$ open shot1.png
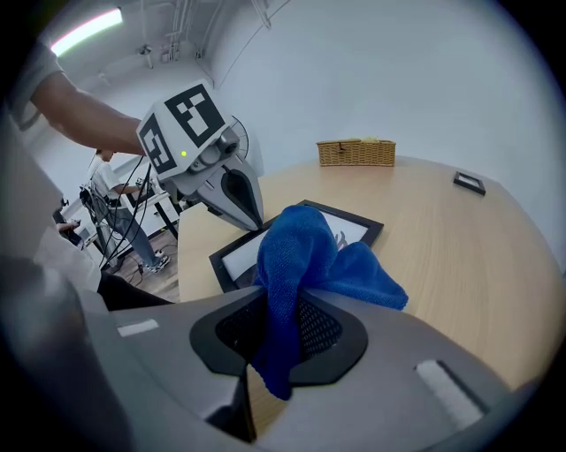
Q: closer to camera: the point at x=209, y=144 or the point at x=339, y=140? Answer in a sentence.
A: Comparing the point at x=209, y=144 with the point at x=339, y=140, the nearer to the camera is the point at x=209, y=144.
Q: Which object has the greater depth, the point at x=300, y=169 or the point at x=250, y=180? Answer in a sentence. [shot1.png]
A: Of the point at x=300, y=169 and the point at x=250, y=180, the one sitting further away is the point at x=300, y=169.
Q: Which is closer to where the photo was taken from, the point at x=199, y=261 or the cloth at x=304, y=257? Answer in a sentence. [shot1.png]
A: Out of the point at x=199, y=261 and the cloth at x=304, y=257, closest to the camera is the cloth at x=304, y=257.
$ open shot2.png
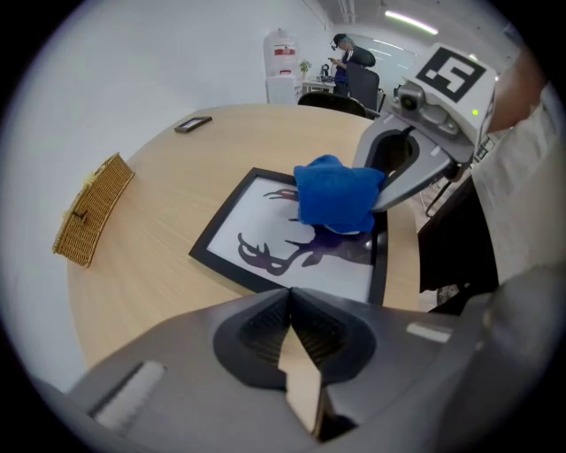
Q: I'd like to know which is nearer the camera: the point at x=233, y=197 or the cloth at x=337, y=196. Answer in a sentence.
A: For the point at x=233, y=197 versus the cloth at x=337, y=196, closer to the camera is the cloth at x=337, y=196.
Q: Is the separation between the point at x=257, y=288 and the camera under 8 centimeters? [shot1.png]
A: no
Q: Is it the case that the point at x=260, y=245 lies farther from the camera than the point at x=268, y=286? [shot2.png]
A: yes
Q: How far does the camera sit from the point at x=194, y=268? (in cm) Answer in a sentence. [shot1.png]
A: Relative to the camera, the point at x=194, y=268 sits at a depth of 18.0 centimeters.
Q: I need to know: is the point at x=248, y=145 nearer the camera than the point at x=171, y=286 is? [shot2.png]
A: no
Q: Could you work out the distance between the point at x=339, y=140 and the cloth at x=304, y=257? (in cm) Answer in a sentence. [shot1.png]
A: distance from the point at x=339, y=140 to the cloth at x=304, y=257 is roughly 52.5 centimeters
